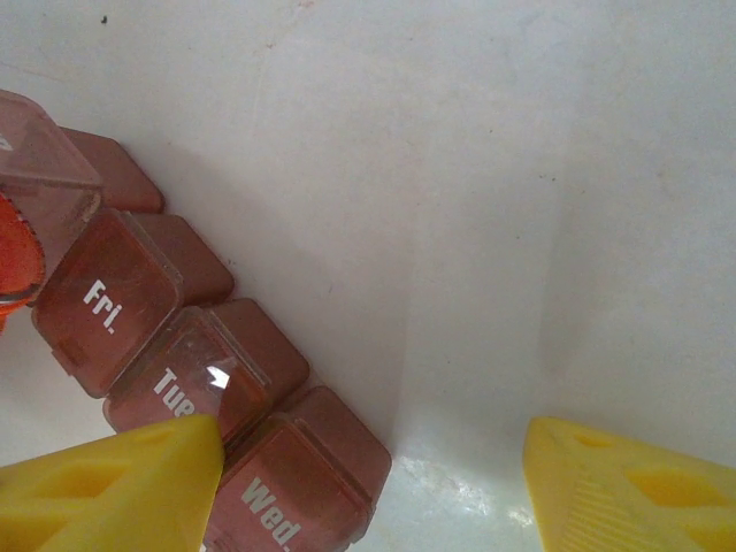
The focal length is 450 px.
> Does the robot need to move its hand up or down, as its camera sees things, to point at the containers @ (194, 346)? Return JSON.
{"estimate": "up"}
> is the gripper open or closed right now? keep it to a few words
it's open
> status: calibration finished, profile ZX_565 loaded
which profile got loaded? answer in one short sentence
the loaded profile is ZX_565.
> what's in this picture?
a few reddish-brown pill organizer boxes with days of the week printed on their lids sit on a whitish surface, with something orange at the left edge and two yellow gripper fingers at the bottom.
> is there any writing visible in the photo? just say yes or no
yes
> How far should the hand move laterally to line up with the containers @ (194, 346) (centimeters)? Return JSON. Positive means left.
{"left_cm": 4}
